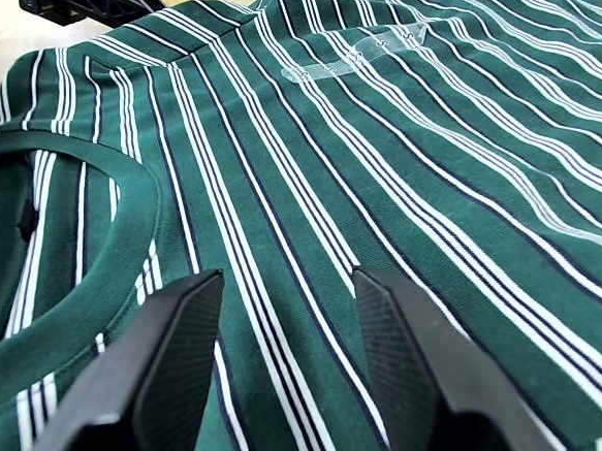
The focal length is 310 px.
<question>Check which of the spot at column 7, row 143 and the spot at column 61, row 279 is farther from the camera.
(A) the spot at column 7, row 143 (B) the spot at column 61, row 279</question>
<answer>(A)</answer>
<question>So how much further back is the spot at column 248, row 50 than the spot at column 224, row 335, then?
(A) 4.9 cm (B) 21.7 cm (C) 13.2 cm (D) 8.1 cm</question>
<answer>(C)</answer>
<question>Please tell me the depth of the spot at column 270, row 287 as seen from the camera.
(A) 13.2 cm (B) 22.3 cm (C) 7.8 cm</question>
<answer>(A)</answer>
<question>depth from camera for the spot at column 163, row 296
(A) 15.3 cm (B) 10.7 cm (C) 7.5 cm (D) 21.8 cm</question>
<answer>(C)</answer>
